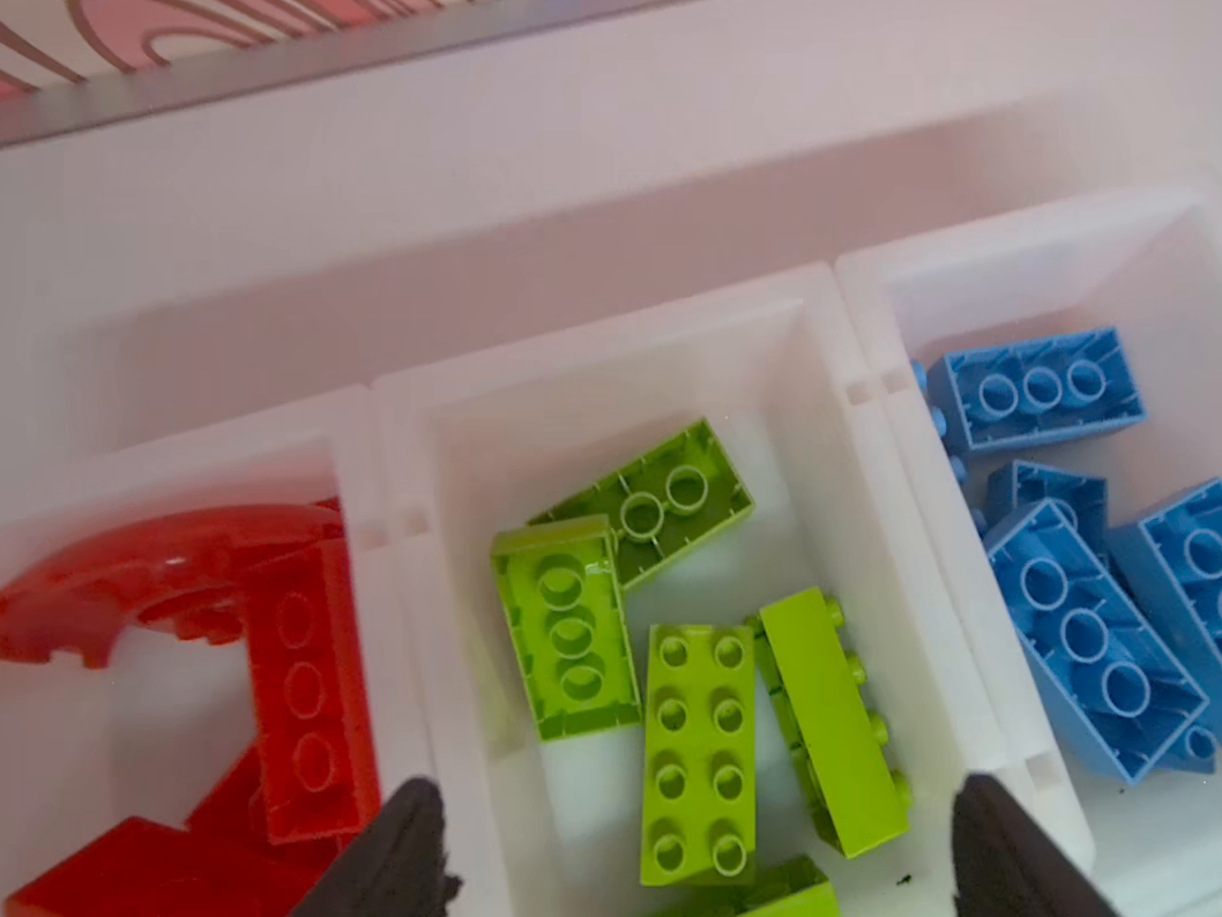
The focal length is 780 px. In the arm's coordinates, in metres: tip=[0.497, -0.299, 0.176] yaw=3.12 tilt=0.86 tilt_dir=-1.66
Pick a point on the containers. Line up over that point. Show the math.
Containers: pixel (603, 330)
Going straight down, the gripper lands at: (652, 777)
Offset right in the picture: about -0.016 m
Offset up in the picture: about 0.100 m
Picture right, in the arm's axes = (cos(yaw), sin(yaw)) = (cos(3.12), sin(3.12)) = (-1.000, 0.022)
Picture up, in the arm's axes = (-sin(yaw), cos(yaw)) = (-0.022, -1.000)
Move = offset right * picture right + offset up * picture up = -0.016 * (-1.000, 0.022) + 0.100 * (-0.022, -1.000) = (0.014, -0.100) m
Goal = tip + move = (0.497, -0.299) + (0.014, -0.100) = (0.511, -0.399) m
Distance to move = sqrt(0.014^2 + (-0.100)^2) = 0.101 m
Lined up already (within 0.02 m)? 0.101 >= 0.02, so no
